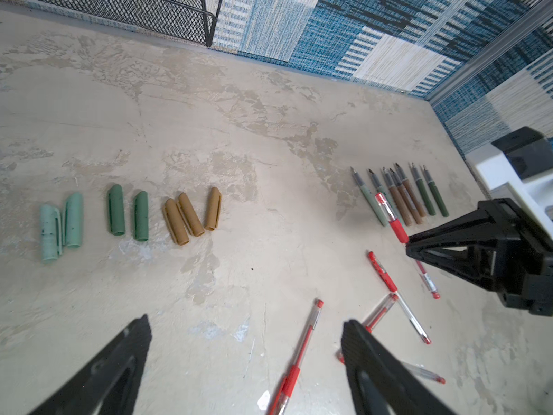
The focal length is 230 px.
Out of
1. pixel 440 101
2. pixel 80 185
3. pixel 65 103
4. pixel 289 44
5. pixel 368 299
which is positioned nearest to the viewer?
pixel 80 185

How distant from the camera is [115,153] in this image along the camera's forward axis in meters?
0.28

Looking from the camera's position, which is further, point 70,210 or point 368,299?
point 368,299

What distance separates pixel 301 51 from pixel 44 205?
1.869 feet

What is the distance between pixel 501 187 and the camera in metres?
0.24

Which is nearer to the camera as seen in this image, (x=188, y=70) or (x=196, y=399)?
(x=196, y=399)

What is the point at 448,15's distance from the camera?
1.962 ft

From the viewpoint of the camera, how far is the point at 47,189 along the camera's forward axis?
0.753 feet

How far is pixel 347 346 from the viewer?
0.10m

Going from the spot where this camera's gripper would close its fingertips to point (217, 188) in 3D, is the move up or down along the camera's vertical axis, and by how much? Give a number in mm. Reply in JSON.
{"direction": "up", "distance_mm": 74}

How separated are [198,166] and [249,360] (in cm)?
24.4

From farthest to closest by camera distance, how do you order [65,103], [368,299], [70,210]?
[368,299] → [65,103] → [70,210]

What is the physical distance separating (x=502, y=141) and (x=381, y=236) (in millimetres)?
249

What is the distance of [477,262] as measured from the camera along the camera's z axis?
0.28 meters

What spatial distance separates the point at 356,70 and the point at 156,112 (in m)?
0.55

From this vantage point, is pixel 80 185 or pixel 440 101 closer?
pixel 80 185

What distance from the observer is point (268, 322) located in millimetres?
297

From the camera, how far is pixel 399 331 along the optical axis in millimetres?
392

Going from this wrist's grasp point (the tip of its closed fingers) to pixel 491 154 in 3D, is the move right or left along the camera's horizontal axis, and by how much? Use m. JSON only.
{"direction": "right", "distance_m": 0.198}

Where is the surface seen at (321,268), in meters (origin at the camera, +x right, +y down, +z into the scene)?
(0.064, 0.086, 0.367)

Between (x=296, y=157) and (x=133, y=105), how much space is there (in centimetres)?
27.9

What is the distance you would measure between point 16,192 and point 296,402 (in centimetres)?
38.2

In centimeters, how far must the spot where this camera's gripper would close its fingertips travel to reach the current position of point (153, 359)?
19.8

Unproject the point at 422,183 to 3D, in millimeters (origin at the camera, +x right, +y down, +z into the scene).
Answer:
(324, -53, 578)

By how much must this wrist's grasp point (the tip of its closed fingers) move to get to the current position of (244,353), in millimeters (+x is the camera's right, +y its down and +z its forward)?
(-25, 110, 176)

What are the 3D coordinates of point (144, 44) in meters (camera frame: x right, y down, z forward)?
(-0.233, -0.268, 0.371)

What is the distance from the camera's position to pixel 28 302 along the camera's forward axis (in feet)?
0.63
